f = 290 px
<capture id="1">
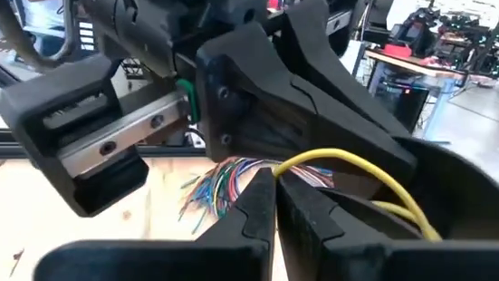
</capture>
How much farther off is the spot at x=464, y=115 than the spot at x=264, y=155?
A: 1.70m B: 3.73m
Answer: B
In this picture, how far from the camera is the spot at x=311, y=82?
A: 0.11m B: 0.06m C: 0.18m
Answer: A
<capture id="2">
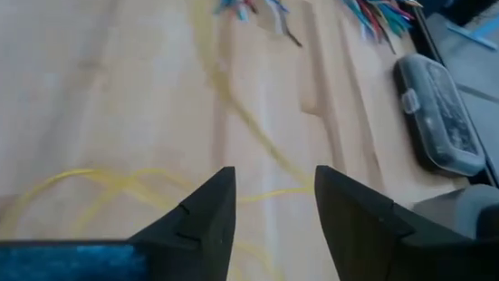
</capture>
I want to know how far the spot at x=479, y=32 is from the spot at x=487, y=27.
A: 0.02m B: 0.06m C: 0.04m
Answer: B
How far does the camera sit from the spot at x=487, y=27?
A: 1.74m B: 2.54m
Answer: B
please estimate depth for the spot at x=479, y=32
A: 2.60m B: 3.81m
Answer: A
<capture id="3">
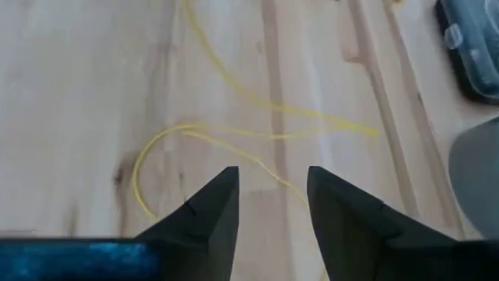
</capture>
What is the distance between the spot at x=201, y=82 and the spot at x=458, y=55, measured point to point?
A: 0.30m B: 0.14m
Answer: A
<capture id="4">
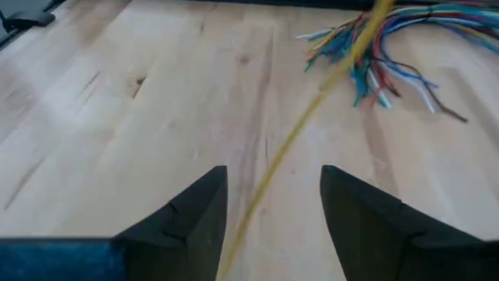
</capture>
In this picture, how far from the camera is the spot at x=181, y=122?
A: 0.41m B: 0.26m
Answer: B
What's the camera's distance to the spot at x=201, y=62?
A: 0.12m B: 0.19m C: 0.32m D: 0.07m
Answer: C
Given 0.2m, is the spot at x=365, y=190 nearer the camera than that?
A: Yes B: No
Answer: A
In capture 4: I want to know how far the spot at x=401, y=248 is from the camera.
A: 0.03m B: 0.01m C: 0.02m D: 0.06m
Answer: D
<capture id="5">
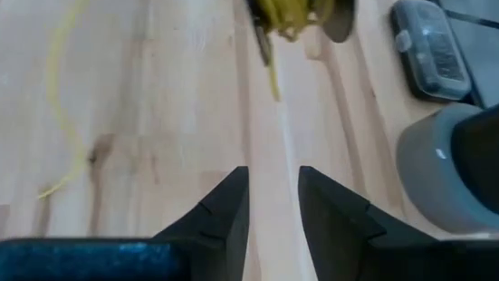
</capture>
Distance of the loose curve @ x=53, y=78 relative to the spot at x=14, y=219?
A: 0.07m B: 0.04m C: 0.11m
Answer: C
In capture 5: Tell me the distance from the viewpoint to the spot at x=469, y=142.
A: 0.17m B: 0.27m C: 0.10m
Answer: B
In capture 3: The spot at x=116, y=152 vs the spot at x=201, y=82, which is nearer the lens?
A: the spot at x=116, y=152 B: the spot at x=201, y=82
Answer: A
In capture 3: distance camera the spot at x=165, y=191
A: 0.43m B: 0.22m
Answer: B
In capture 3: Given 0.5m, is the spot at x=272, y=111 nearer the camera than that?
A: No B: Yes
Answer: B
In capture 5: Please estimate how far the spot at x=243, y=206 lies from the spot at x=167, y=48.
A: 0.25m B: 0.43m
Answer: A
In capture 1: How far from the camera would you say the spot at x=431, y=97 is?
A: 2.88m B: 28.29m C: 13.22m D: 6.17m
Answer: A
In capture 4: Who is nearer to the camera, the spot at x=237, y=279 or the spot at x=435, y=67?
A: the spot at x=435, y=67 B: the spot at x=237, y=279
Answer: B
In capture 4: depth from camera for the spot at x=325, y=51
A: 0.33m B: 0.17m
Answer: A
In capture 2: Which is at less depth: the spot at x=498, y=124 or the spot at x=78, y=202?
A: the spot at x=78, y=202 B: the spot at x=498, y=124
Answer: A
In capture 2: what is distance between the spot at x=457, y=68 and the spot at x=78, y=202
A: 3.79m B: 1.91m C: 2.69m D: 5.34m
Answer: C
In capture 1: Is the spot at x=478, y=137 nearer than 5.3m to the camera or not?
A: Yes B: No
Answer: A
